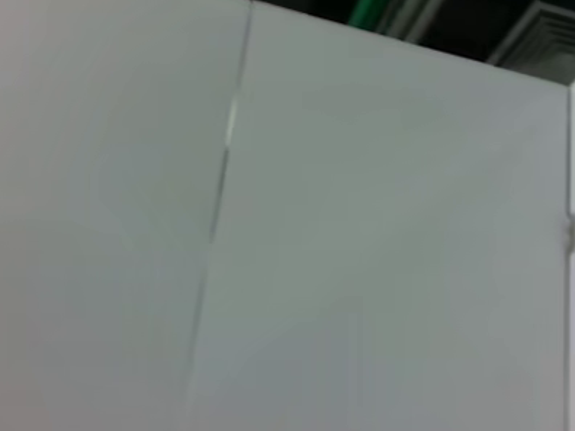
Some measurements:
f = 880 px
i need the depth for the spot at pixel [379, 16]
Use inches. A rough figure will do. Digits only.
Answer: 118
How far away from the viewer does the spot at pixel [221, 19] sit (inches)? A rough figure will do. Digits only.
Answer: 38
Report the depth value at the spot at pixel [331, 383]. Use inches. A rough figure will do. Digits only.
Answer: 33
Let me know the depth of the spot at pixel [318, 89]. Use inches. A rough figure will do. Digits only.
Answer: 38
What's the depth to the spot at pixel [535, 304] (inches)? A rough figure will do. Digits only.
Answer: 37
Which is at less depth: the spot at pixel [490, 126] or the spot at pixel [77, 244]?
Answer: spot at pixel [77, 244]
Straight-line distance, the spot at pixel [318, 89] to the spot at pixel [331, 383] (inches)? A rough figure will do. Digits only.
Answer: 13
